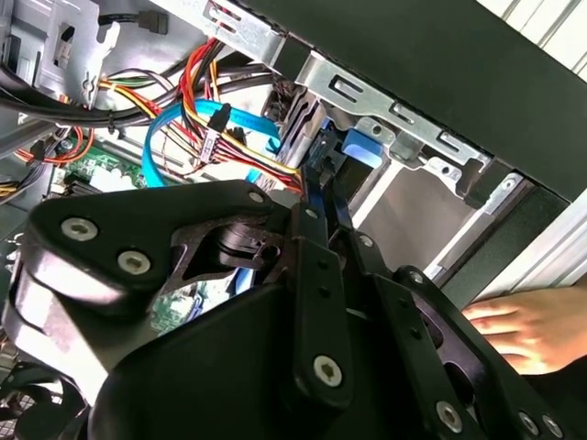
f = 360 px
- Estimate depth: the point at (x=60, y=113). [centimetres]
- 21.5 cm.
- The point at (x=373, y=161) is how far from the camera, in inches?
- 5.8 in.
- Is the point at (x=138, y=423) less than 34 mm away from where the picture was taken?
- No.
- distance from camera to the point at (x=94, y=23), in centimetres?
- 21.0 cm.
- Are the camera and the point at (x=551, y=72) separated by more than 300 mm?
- No.
